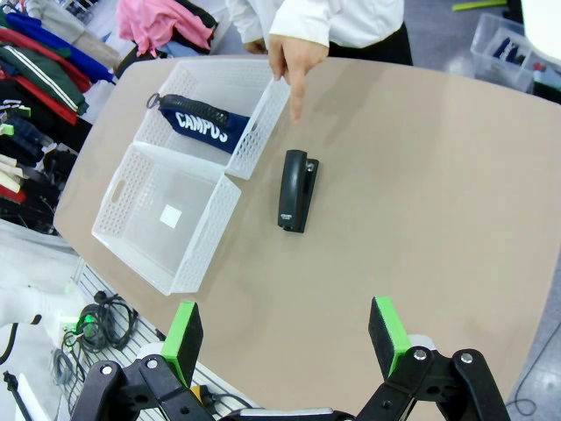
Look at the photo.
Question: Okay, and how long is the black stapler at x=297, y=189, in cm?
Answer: 11.5

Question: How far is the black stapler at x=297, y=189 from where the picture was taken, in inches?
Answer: 17.6

